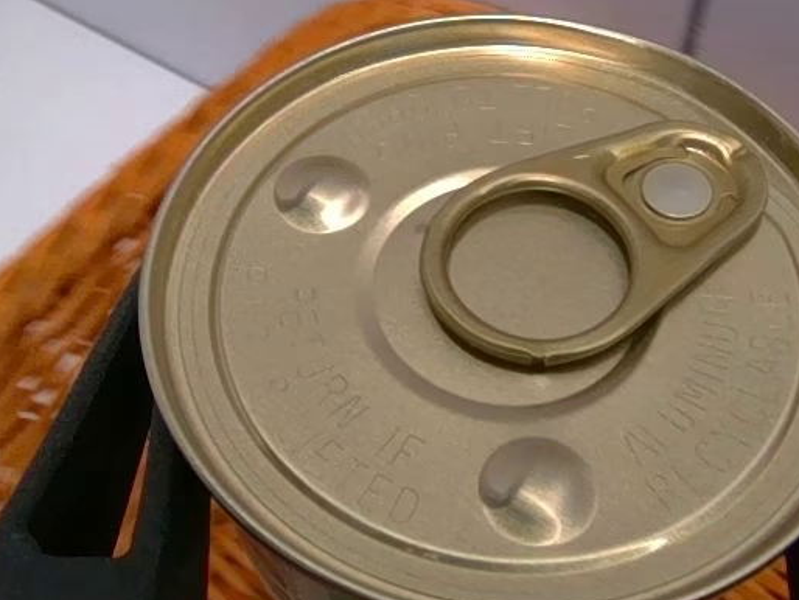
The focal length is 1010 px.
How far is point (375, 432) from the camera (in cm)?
8.6
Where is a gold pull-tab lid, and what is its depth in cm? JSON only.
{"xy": [664, 181], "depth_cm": 9.5}
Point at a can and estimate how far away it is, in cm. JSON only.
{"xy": [518, 294], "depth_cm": 9.1}
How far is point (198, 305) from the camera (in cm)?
9.3
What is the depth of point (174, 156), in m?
0.219
